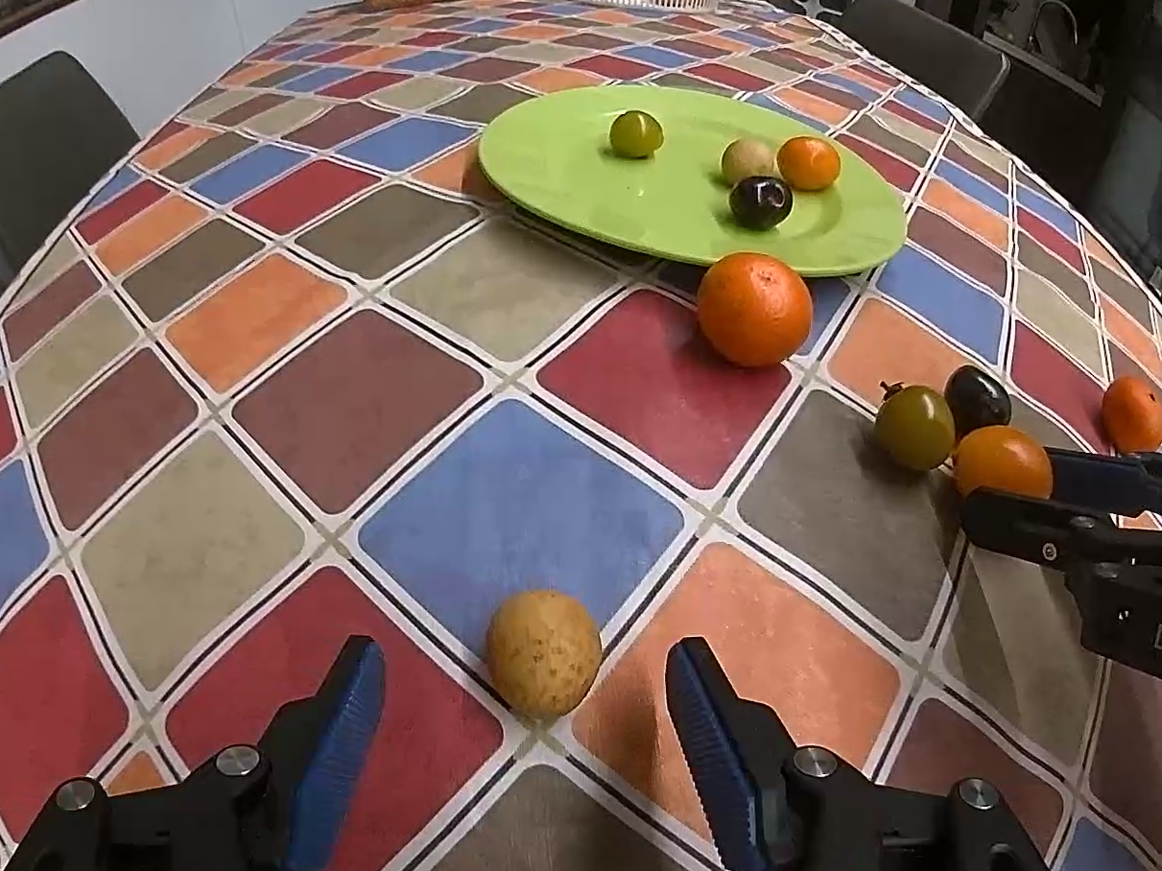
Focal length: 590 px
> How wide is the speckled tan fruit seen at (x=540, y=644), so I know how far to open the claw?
0.025 metres
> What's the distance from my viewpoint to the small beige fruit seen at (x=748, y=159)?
0.244 metres
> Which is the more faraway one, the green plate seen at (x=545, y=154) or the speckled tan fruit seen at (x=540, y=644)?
The green plate
